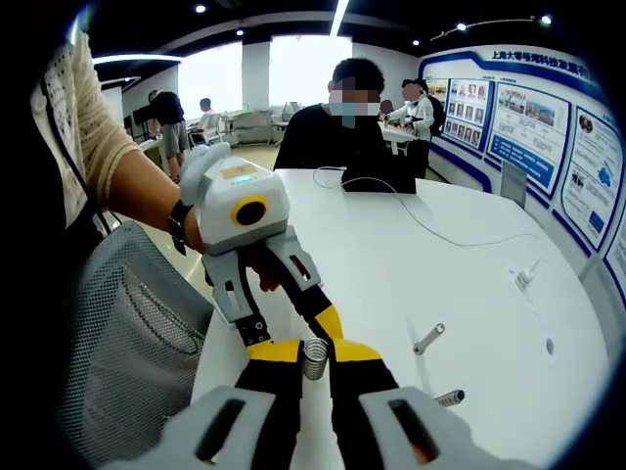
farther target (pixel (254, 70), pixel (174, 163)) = pixel (254, 70)
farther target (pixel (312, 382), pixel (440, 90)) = pixel (440, 90)
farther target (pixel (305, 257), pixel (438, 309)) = pixel (438, 309)
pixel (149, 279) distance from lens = 7 inches
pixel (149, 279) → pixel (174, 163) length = 122 inches
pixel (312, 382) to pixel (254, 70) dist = 197 inches
